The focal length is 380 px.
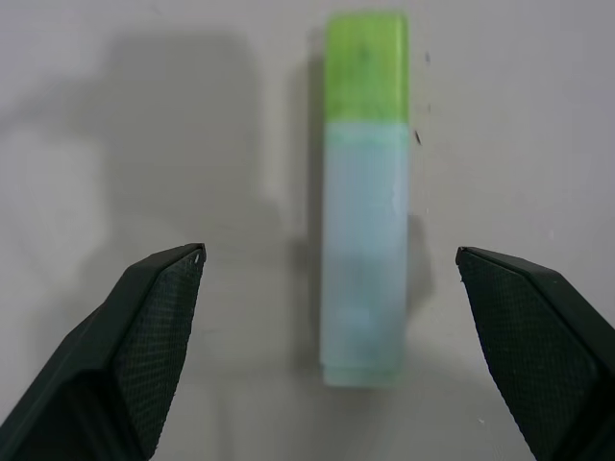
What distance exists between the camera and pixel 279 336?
0.129 metres

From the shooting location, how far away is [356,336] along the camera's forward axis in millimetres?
109

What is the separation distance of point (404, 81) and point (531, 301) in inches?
2.78

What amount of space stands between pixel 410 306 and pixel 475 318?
30 mm

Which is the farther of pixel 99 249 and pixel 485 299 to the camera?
pixel 99 249

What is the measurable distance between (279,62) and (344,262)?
0.073m

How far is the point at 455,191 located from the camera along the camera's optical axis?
0.124 meters

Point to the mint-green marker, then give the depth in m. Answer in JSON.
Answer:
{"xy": [362, 249], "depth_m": 0.110}

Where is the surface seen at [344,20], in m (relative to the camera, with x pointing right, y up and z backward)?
(0.011, 0.061, -0.108)

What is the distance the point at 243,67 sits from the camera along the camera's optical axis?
131 mm

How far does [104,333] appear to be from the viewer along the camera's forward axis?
0.061m

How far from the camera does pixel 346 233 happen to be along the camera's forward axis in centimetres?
11.1

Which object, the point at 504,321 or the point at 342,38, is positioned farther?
the point at 342,38

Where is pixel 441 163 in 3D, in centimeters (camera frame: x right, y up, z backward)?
(4.4, 2.3, -12.5)

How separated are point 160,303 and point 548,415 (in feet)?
0.243

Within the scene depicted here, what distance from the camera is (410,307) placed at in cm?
12.3

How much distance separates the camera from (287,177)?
0.430 ft
